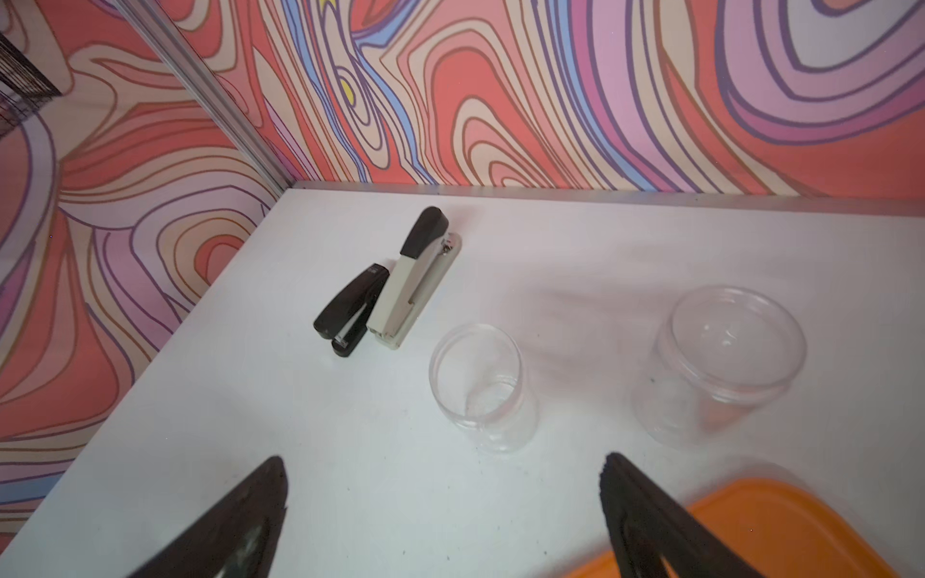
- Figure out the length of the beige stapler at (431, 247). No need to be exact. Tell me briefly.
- Lengthwise, the beige stapler at (431, 247) comes in at around 0.15 metres.
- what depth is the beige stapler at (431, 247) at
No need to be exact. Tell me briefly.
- Along the camera's viewing axis, the beige stapler at (431, 247) is 0.36 metres out.
